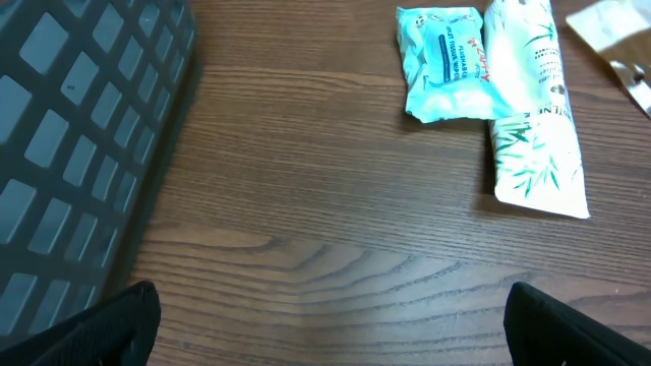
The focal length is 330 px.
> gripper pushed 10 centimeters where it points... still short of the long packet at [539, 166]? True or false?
True
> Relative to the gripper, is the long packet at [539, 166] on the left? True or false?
False
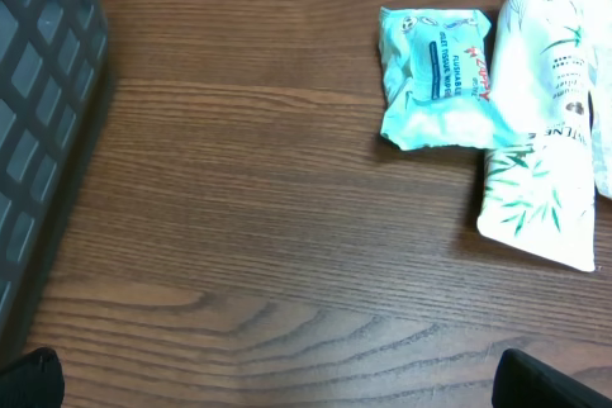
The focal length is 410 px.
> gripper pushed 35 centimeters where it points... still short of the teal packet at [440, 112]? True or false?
False
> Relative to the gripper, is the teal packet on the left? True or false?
False
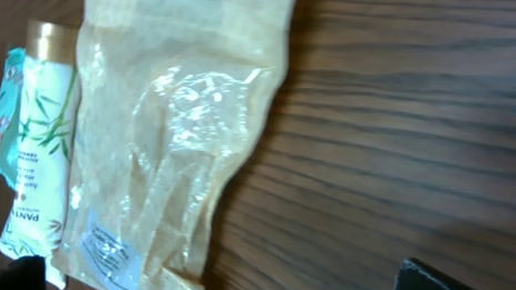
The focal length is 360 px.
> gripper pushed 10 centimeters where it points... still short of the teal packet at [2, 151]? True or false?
True
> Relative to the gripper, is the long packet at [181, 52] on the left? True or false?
True
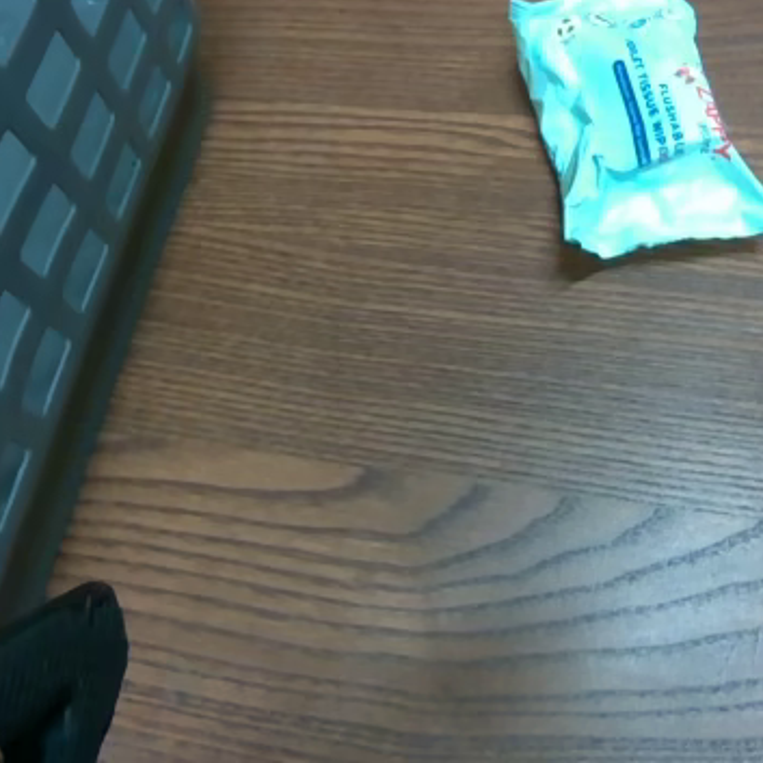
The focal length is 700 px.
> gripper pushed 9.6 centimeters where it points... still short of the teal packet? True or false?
True
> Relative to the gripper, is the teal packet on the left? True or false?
False
